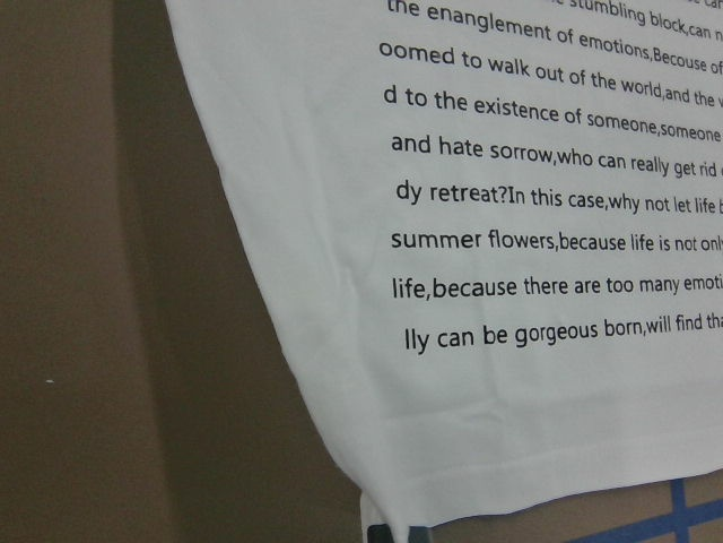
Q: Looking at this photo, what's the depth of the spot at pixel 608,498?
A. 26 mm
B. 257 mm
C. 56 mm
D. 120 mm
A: B.
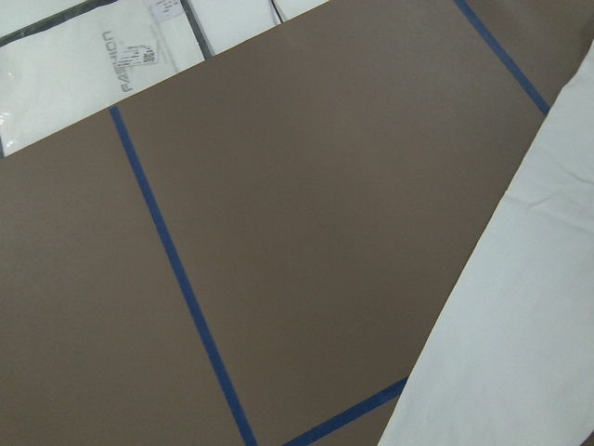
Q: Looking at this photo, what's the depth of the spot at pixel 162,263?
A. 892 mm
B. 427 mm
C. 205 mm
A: B.
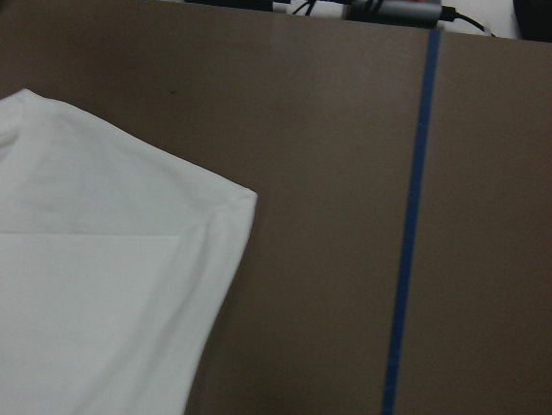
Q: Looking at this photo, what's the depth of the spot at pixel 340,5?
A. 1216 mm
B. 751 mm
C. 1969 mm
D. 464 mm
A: D.
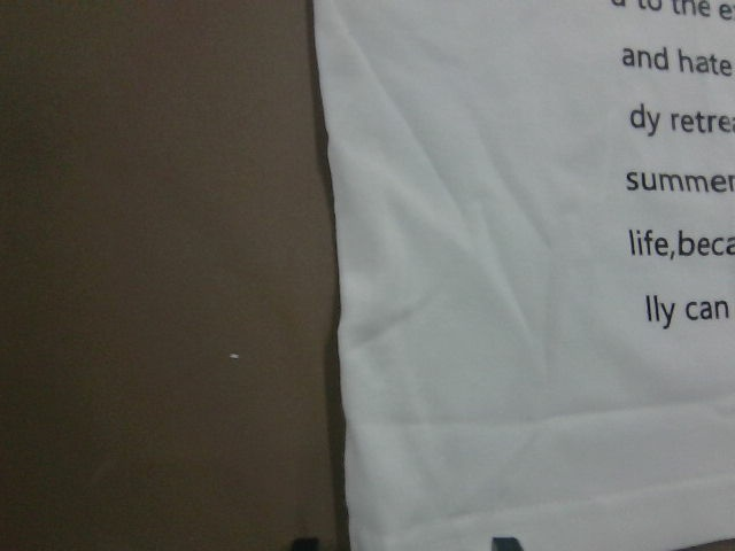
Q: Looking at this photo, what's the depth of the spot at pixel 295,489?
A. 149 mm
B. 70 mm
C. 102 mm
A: A.
